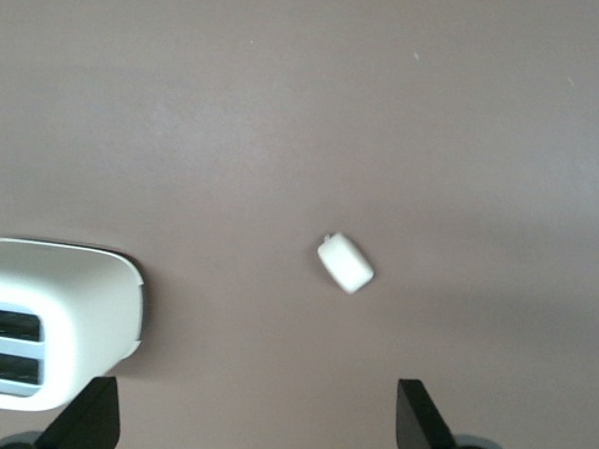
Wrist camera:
(1) To set a cup at the far left of the pair in the image, next to which object should it go, the toaster at pixel <1, 328> or the bun at pixel <345, 262>?
Solution: The toaster.
(2) Which appears later when sweeping across the photo from left to right, the bun at pixel <345, 262> or the toaster at pixel <1, 328>?
Solution: The bun.
